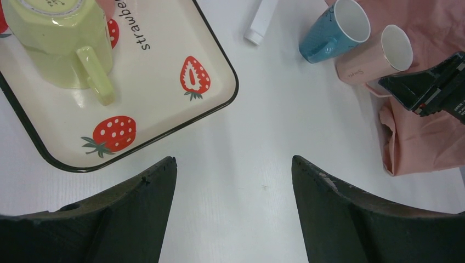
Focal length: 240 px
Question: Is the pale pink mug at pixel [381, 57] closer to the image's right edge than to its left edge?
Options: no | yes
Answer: yes

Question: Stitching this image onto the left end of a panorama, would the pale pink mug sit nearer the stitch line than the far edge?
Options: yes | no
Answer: yes

